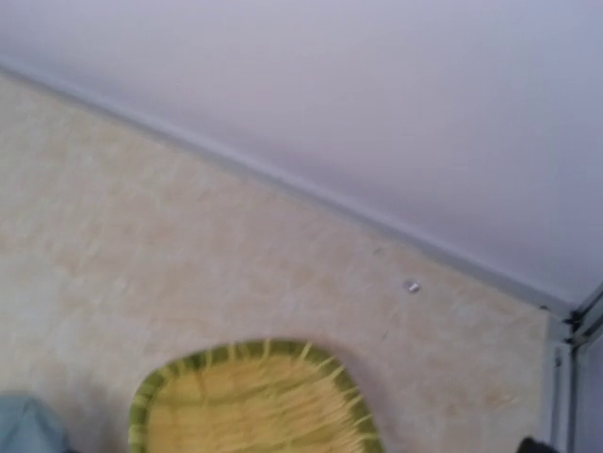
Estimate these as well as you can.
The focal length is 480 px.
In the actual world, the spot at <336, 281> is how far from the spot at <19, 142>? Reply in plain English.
Roughly 16.1 inches.
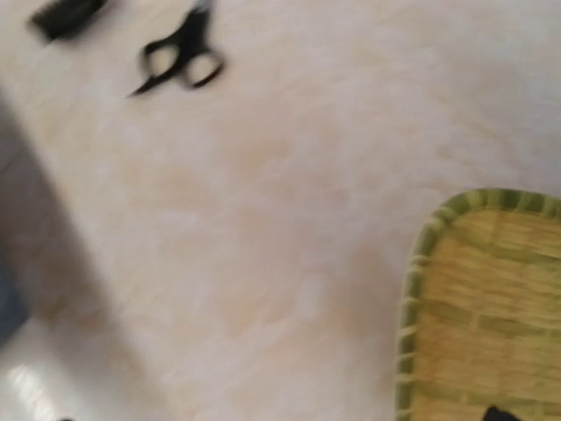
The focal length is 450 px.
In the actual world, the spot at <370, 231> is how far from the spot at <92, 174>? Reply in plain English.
Roughly 6.8 inches.
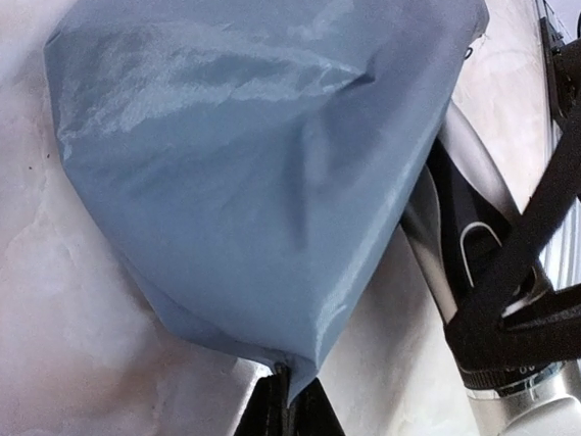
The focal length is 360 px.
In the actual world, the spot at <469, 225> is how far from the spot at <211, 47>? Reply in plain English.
Roughly 4.1 inches.
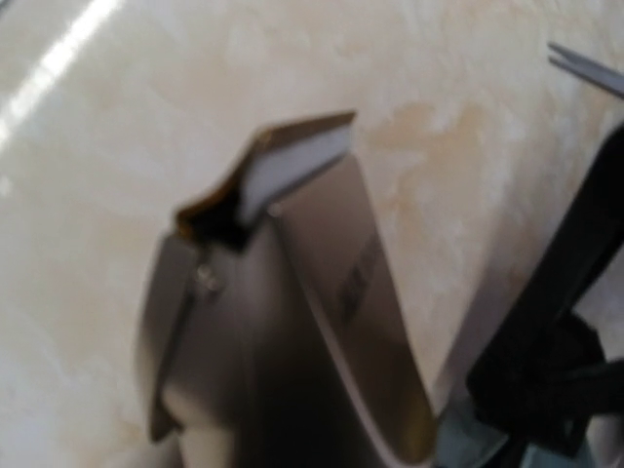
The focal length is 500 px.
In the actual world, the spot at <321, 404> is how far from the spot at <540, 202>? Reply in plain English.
Roughly 6.1 inches.
